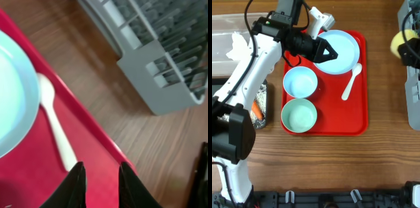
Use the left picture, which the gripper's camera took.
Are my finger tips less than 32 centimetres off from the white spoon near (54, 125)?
Yes

